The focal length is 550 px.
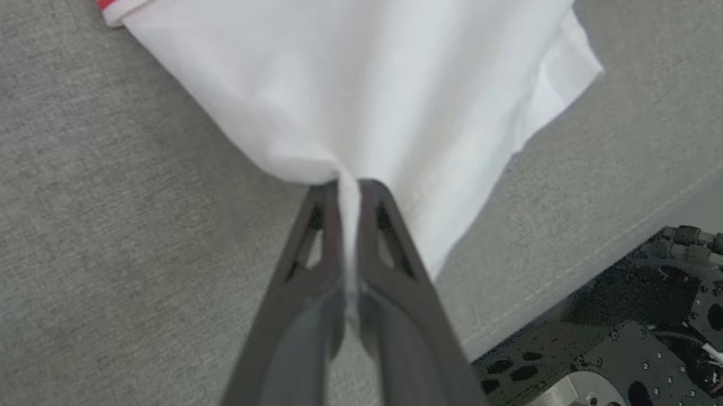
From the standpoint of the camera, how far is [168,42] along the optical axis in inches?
5.94

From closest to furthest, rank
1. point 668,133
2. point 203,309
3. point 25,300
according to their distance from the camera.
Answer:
point 25,300, point 203,309, point 668,133

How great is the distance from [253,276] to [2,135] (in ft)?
0.26

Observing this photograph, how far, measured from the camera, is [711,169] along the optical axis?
0.28 m

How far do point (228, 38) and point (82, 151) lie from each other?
52 mm

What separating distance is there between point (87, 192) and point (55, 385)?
0.05 meters

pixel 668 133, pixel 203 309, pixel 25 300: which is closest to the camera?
pixel 25 300

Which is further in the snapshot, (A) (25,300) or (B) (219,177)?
(B) (219,177)

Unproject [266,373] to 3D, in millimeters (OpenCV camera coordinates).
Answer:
(-11, 20, 67)

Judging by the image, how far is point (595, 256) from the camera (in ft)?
0.79

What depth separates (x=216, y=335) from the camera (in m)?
0.17

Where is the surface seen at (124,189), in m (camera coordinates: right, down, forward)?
(-0.068, -0.004, 0.159)

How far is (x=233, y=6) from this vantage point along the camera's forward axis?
0.495 feet

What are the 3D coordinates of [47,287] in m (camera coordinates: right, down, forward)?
(-0.084, 0.023, 0.149)

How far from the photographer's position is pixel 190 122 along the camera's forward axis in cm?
16.8

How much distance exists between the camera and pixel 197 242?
0.17m

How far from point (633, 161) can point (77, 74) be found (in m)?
0.23

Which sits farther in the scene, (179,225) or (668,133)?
(668,133)

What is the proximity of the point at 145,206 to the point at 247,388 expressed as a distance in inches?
4.33

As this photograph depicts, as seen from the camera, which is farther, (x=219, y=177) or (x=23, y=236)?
(x=219, y=177)

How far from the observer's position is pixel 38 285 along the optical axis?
0.15 metres

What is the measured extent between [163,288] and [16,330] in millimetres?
38

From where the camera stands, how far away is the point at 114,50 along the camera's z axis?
15.8 cm
